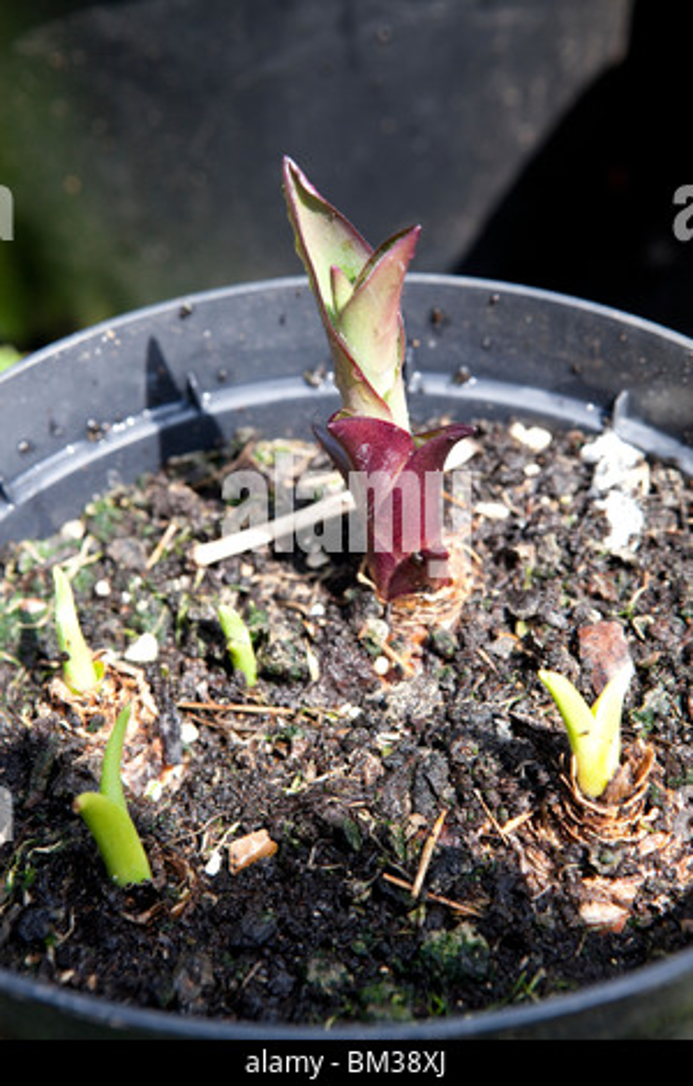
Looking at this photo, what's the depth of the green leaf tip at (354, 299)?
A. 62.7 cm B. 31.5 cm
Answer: B.
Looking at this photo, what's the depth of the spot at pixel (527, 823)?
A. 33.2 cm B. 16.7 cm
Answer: A.
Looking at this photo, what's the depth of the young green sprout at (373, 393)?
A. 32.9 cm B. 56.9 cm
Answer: A.
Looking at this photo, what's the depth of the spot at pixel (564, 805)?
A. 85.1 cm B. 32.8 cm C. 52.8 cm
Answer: B.
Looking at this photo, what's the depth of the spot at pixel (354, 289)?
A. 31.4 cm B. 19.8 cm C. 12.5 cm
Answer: A.
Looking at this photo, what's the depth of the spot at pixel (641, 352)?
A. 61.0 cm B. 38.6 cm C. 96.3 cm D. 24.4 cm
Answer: B.
